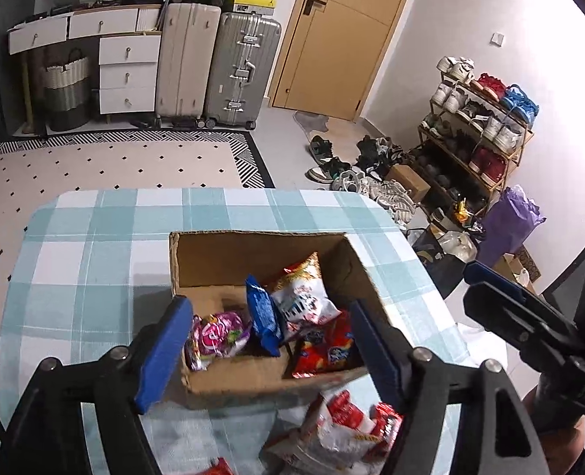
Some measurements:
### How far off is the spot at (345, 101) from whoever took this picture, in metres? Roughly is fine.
Around 2.65m.

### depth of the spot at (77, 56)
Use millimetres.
Around 995mm.

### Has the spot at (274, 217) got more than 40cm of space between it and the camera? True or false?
True.

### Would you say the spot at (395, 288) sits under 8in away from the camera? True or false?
False.

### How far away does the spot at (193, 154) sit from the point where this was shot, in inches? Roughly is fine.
Around 62in.

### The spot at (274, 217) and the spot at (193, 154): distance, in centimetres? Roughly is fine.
Around 130cm.

